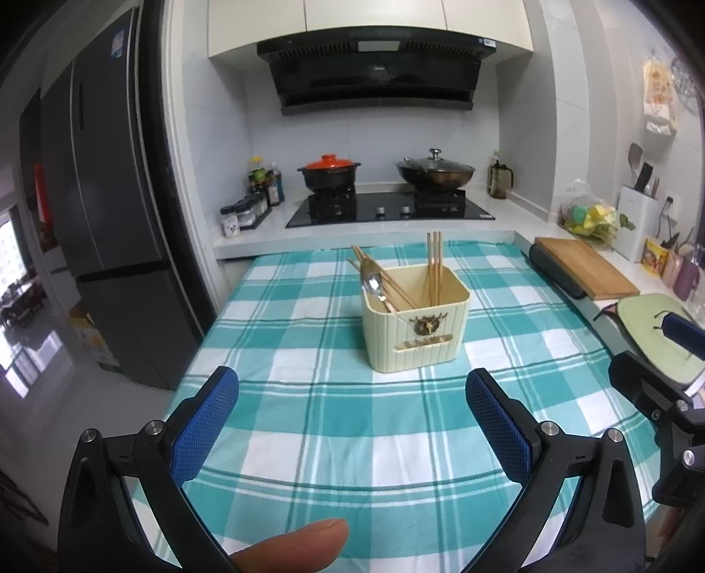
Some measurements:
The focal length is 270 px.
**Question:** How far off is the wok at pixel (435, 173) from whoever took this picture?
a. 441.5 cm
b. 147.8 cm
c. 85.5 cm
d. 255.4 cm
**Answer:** c

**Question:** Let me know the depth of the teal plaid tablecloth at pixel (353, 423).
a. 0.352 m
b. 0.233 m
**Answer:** a

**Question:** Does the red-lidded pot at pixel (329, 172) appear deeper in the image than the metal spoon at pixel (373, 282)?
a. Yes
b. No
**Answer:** a

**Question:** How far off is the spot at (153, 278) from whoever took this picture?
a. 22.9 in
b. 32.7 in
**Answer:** b

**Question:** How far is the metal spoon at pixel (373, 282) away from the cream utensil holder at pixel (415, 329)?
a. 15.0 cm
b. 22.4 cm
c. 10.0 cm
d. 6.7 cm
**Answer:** c

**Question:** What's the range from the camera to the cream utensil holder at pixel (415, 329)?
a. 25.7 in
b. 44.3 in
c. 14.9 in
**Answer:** c

